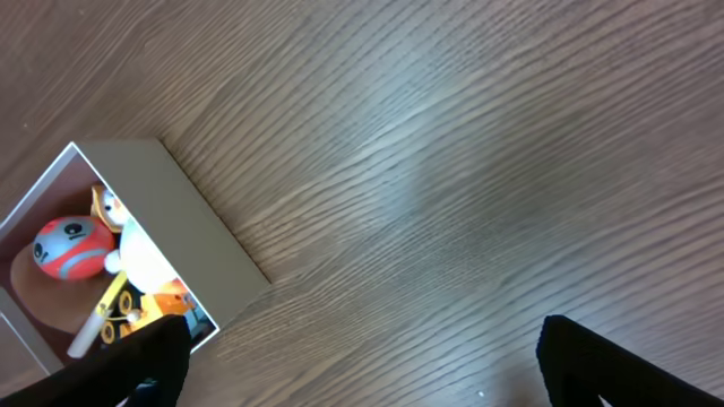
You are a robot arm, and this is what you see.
Going 30 cm along the direction the fingers point: short of the brown plush still? No
How much further along its pointing direction must the tool tip go to reach the level of the red ball? Approx. 20.0 cm
What direction, left or right, puts the gripper in line with the brown plush? Left
